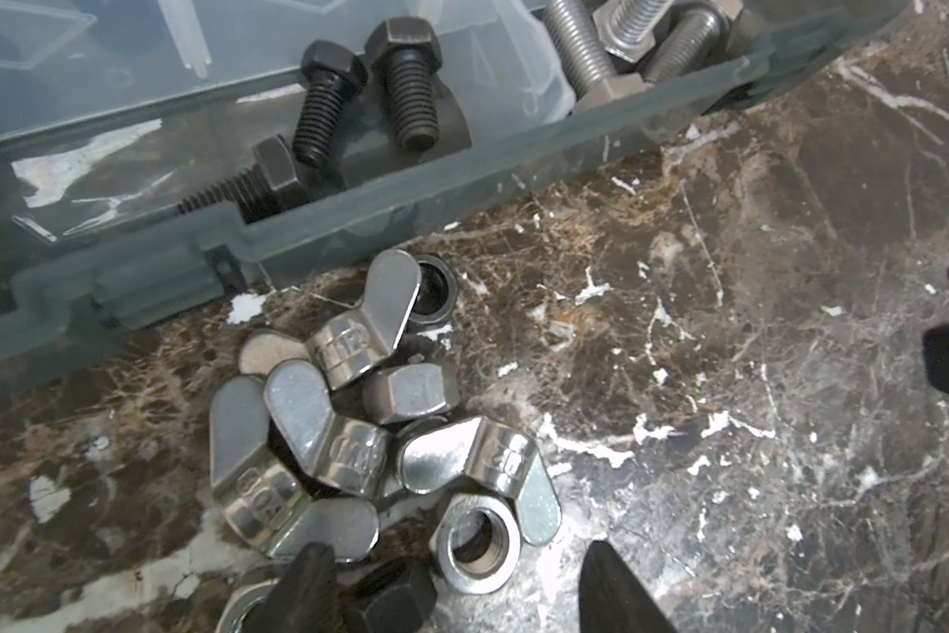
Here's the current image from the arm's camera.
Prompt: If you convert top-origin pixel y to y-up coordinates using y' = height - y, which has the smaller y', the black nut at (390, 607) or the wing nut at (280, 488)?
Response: The black nut.

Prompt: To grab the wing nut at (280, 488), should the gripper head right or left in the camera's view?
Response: Left.

